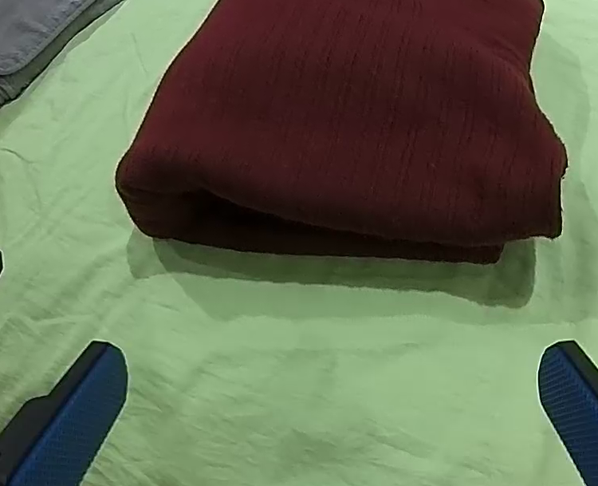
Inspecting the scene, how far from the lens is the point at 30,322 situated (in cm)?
28.4

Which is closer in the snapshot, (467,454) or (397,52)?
(467,454)

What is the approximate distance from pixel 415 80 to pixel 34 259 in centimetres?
27.8

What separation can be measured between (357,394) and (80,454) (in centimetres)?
14.9

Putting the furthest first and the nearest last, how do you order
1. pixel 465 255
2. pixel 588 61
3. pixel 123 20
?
pixel 123 20
pixel 588 61
pixel 465 255

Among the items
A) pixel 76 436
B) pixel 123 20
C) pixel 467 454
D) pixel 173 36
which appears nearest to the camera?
pixel 76 436

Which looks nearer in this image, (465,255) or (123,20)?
(465,255)

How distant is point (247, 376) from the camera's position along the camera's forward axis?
23.7 centimetres

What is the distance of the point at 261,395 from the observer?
0.231 metres

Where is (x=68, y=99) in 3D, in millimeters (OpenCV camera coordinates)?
(-223, -133, 419)

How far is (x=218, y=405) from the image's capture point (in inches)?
9.17

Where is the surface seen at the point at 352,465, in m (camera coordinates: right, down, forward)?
(0.022, 0.101, 0.204)

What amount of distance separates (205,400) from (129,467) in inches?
2.25

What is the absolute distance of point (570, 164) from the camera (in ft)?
0.823

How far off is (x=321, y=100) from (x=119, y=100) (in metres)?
0.235

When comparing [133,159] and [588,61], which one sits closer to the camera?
[133,159]

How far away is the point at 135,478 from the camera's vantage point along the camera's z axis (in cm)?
22.3

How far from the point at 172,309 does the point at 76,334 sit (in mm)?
67

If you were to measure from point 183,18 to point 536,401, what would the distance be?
439 millimetres

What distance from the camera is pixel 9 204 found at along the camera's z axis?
13.98 inches

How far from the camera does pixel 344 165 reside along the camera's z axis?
227 millimetres

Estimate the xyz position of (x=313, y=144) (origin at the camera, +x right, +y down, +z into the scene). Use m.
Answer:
(0.007, -0.047, 0.232)

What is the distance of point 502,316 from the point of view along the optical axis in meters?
0.218
